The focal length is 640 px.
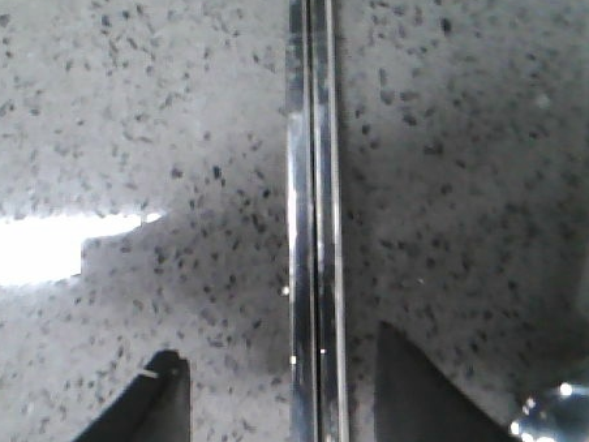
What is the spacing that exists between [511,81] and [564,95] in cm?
1.2

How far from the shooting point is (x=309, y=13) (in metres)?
0.14

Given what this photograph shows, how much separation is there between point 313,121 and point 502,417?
84 millimetres

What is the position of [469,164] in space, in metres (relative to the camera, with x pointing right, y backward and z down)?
(0.039, -0.145, -0.012)

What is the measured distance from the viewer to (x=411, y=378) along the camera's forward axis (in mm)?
98

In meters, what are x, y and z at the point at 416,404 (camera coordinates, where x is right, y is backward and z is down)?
(0.017, -0.091, 0.026)

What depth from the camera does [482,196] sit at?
5.76 inches

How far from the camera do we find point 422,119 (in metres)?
0.14

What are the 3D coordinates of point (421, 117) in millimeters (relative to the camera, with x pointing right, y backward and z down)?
(28, -142, -23)

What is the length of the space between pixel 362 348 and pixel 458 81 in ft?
0.21

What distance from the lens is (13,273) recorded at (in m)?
0.15

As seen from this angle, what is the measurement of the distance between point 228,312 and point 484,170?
6.6 centimetres

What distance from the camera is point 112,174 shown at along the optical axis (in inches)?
5.60

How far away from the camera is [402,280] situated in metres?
0.15

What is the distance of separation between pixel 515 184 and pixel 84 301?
10.2 cm

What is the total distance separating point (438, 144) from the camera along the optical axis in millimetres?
144

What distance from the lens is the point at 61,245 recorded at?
14.5 centimetres
